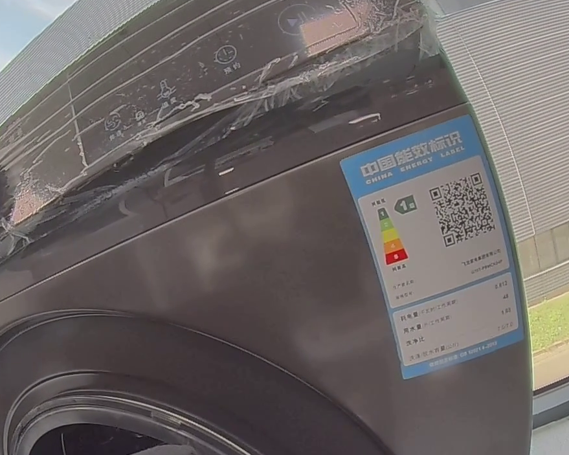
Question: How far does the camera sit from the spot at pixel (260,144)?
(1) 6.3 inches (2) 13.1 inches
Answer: (1)

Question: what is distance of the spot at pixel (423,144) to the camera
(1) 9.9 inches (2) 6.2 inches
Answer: (2)

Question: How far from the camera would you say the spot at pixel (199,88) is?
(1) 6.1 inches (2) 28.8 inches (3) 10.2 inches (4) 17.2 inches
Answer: (1)

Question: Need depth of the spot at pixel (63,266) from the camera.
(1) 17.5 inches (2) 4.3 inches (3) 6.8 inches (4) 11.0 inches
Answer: (3)

